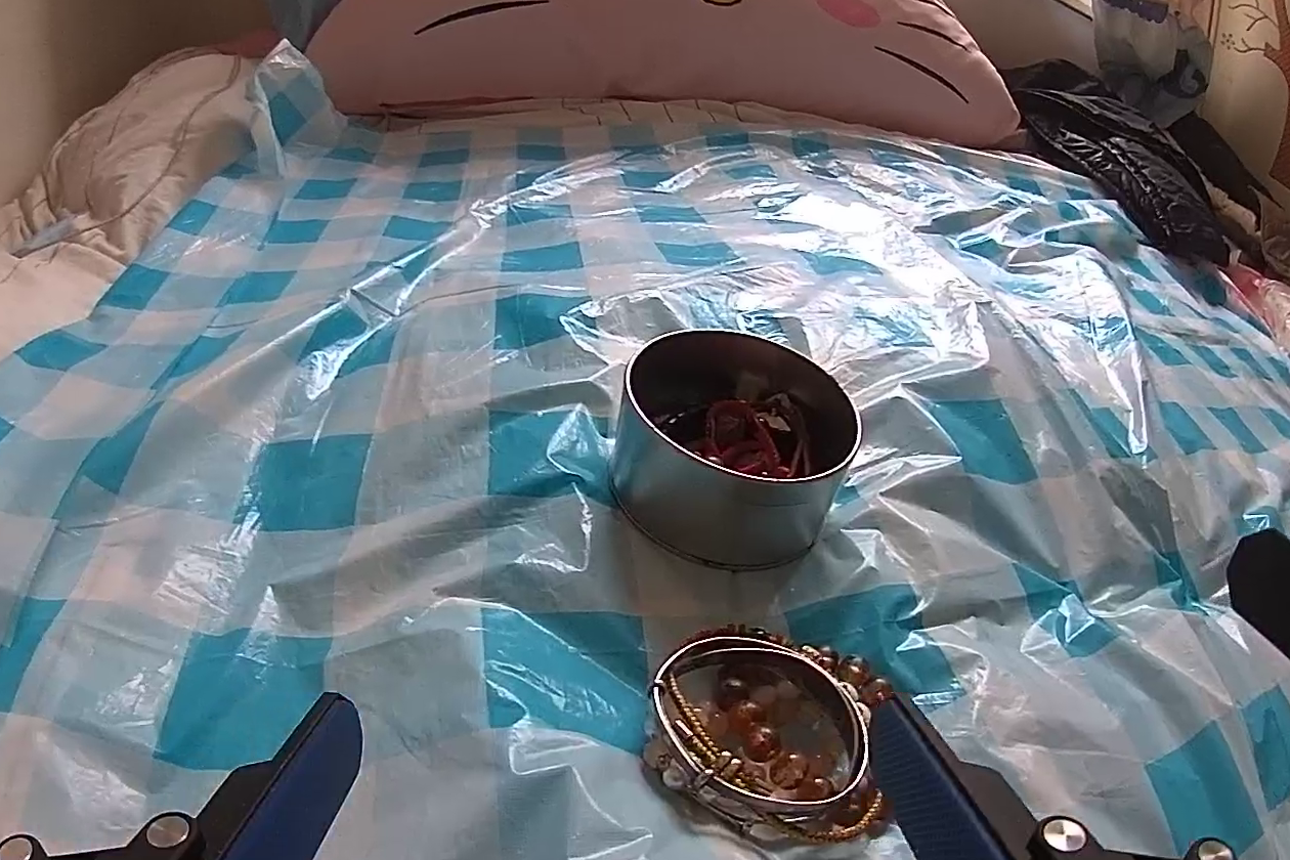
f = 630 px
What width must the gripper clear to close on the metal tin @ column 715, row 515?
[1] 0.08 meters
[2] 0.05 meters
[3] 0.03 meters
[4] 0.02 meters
1

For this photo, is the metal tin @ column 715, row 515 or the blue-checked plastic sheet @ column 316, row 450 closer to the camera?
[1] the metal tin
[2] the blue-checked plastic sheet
1

